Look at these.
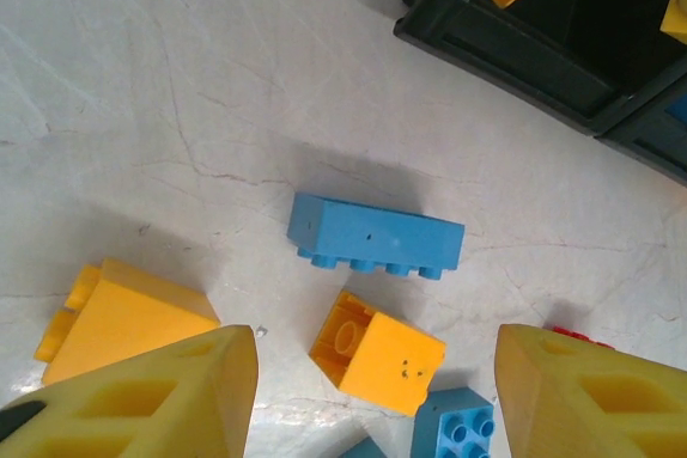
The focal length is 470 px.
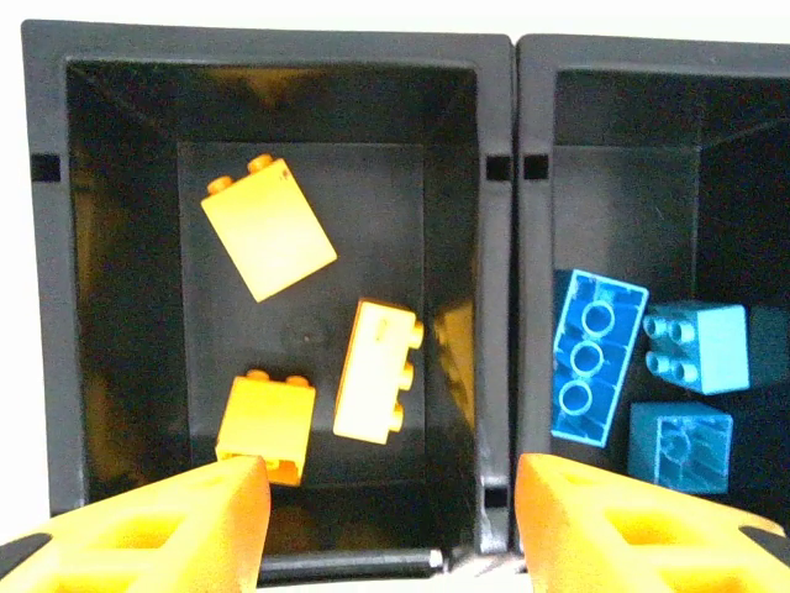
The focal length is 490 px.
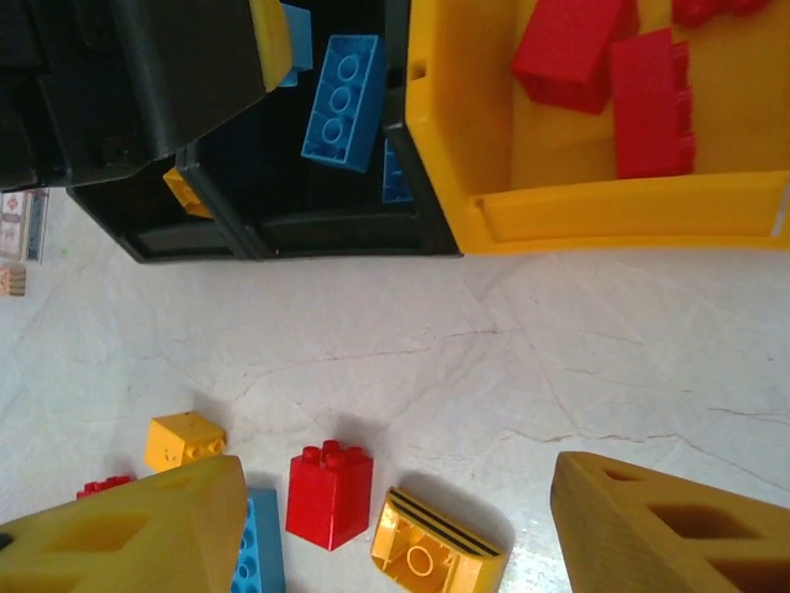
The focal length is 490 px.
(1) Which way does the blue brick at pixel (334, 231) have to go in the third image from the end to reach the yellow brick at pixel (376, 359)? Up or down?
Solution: Down
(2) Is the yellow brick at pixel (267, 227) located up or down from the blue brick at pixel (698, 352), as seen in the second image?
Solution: Up
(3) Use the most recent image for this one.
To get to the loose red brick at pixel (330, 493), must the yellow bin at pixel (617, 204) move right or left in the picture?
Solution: Left
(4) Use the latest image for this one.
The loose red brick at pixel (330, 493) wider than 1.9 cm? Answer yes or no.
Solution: Yes
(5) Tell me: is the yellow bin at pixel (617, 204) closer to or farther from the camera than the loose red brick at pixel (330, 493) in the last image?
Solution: Closer
